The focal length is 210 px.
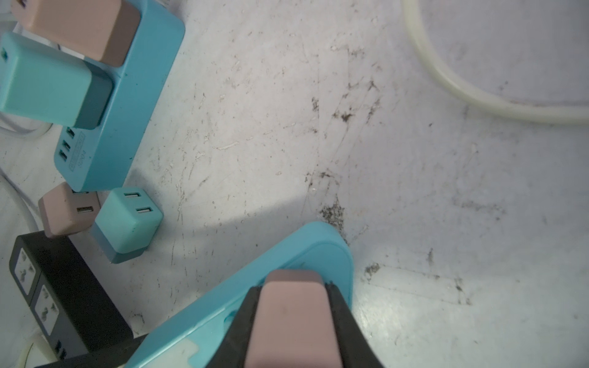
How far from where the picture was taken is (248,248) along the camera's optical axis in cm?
15.4

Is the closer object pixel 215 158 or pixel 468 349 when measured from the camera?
pixel 468 349

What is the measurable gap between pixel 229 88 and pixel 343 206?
11.5 centimetres

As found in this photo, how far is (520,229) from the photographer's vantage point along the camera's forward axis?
101mm

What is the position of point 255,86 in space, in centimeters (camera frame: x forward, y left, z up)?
(14.8, 2.5, 6.1)

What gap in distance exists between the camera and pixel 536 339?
10.0cm

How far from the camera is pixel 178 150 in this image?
175 mm

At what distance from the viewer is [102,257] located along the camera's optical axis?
0.216 metres

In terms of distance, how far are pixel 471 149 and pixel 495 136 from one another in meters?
0.011

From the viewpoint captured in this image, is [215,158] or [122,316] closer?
[215,158]

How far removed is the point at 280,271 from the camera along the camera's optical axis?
0.307ft

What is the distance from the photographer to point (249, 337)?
0.068 meters

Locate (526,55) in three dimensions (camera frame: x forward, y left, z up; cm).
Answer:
(9.8, -11.2, 5.4)

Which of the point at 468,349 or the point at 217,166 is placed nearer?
the point at 468,349

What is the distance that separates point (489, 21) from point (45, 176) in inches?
16.84

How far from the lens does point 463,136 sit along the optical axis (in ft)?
0.352

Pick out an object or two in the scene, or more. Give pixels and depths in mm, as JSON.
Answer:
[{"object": "pink plug", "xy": [293, 318], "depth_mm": 70}, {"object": "black socket block", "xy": [63, 287], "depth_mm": 200}]

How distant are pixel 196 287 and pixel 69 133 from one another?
0.540 feet
